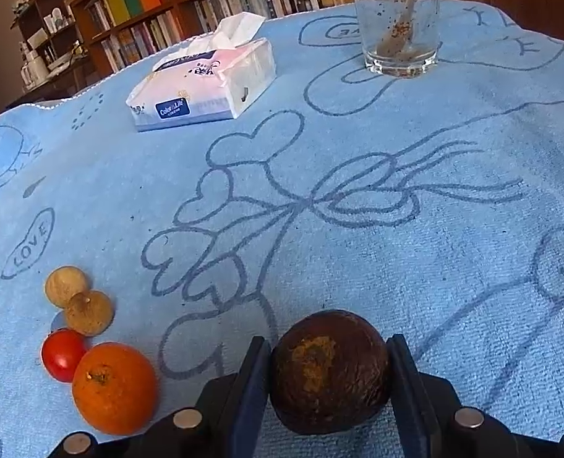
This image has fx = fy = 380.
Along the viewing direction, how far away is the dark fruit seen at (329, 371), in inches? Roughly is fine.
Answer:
4 inches or so.
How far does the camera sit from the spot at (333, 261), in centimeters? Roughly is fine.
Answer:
Depth: 18 centimeters.
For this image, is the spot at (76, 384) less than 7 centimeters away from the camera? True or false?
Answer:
false
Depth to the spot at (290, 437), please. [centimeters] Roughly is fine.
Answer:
That's 12 centimeters.
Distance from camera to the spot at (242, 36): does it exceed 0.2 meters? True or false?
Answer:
true
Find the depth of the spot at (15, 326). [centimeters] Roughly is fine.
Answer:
Roughly 22 centimeters.
